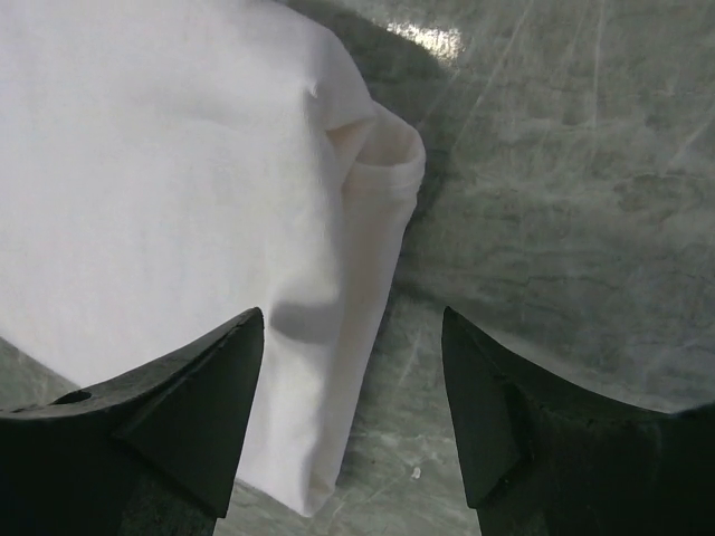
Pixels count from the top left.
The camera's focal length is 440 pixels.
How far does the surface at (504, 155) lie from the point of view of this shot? Roughly 134 millimeters
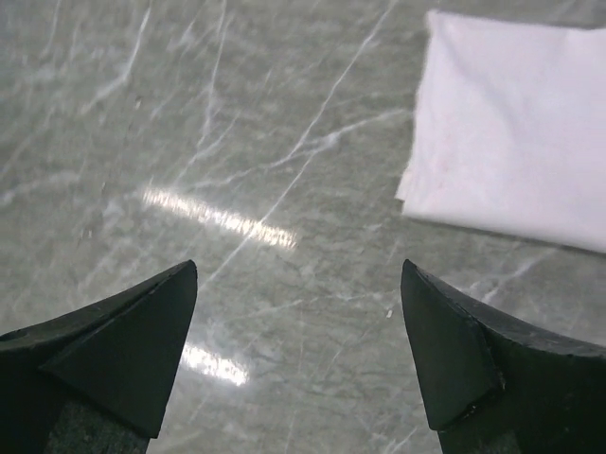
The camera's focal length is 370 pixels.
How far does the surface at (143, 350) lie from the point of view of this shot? Roughly 103 millimeters
